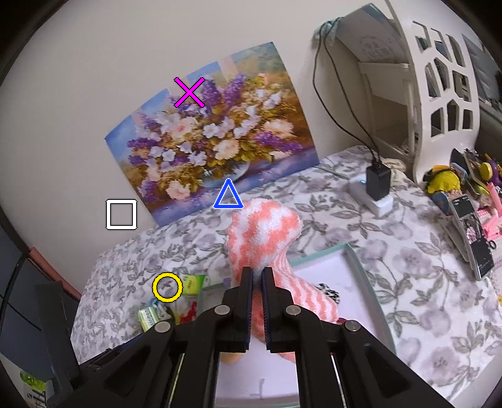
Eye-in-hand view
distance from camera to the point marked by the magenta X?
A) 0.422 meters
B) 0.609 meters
A) 0.422 meters
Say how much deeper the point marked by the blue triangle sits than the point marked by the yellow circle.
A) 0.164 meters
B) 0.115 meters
A) 0.164 meters
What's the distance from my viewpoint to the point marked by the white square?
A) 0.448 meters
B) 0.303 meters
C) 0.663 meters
C) 0.663 meters
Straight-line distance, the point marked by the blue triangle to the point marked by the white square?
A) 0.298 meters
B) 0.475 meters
B) 0.475 meters
